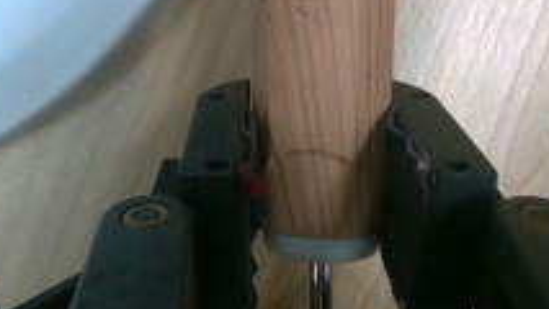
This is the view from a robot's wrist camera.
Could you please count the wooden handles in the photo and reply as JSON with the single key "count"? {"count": 1}
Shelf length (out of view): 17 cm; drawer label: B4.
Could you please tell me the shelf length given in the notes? 17 cm
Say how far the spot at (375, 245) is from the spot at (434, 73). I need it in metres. 0.047
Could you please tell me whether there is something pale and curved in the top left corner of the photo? Yes, there is.
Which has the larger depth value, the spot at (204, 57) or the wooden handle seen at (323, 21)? spot at (204, 57)
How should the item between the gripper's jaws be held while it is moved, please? Firmly, by its handle.
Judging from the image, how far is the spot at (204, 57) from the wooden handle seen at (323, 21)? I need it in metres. 0.045
